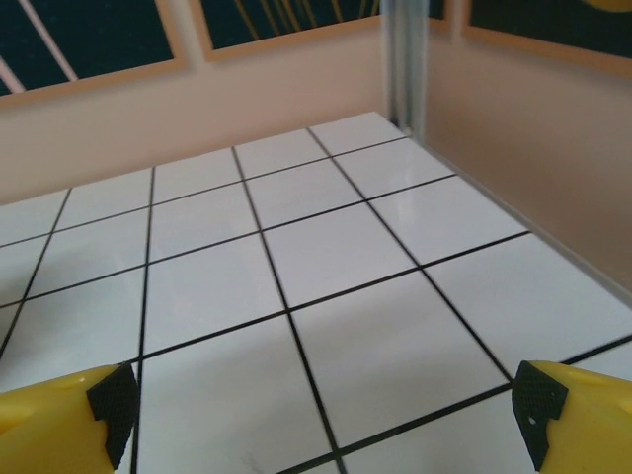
Is the spot at pixel (592, 418) further away from the camera than the spot at pixel (221, 90)? No
The spot at pixel (285, 111) — depth in millimetres? A rough figure will do. About 503 mm
Work out whether the spot at pixel (67, 144) or the spot at pixel (62, 18) is the more distant one. The spot at pixel (67, 144)
